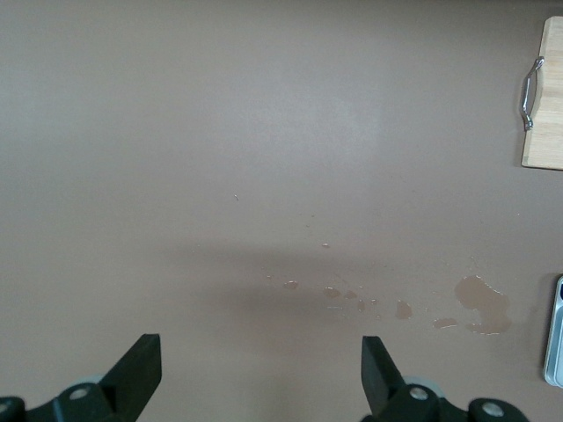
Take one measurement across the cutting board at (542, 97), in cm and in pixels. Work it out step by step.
Actual span ≈ 21.1 cm
Opposite edges: (542, 37), (542, 167)
Apparent span = 167 − 37 = 130 px
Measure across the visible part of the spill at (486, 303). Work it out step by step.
Actual span ≈ 6.8 cm
Opposite edges: (470, 309), (506, 297)
Apparent span = √((506 − 470)² + (309 − 297)²) = 38 px
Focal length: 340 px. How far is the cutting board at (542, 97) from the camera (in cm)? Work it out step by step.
Depth = focal length × actual span ÷ apparent span = 340 × 21.1 ÷ 130 = 55.2 cm
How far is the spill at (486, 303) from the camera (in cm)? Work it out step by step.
Depth = focal length × actual span ÷ apparent span = 340 × 6.8 ÷ 38 = 60.8 cm
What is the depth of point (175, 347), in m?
0.638
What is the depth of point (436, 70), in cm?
56.5
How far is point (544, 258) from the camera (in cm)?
59.2
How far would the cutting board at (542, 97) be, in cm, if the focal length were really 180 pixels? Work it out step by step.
Depth = focal length × actual span ÷ apparent span = 180 × 21.1 ÷ 130 = 29.2 cm
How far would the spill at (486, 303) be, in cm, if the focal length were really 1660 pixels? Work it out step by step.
Depth = focal length × actual span ÷ apparent span = 1660 × 6.8 ÷ 38 = 297.1 cm
